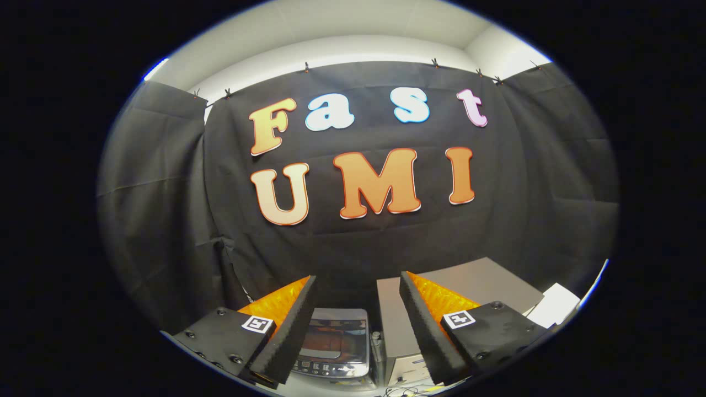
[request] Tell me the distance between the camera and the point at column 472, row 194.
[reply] 74.1 centimetres
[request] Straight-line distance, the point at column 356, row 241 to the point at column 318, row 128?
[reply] 62.4 centimetres
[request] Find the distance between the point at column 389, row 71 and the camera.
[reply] 71.7 centimetres
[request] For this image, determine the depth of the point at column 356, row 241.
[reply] 79.5 centimetres
